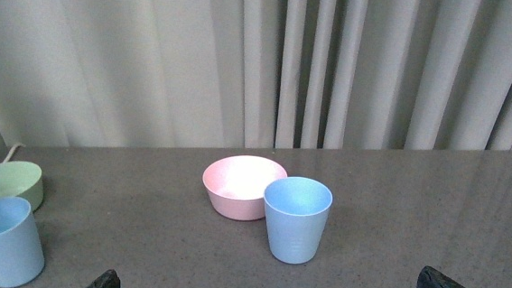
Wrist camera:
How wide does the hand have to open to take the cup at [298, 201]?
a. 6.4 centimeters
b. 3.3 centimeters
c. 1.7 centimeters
a.
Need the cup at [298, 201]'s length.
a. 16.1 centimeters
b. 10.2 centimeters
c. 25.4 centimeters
b.
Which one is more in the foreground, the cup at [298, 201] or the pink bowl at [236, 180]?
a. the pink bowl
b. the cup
b.
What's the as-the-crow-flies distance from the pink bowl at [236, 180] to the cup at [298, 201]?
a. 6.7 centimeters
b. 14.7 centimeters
b.
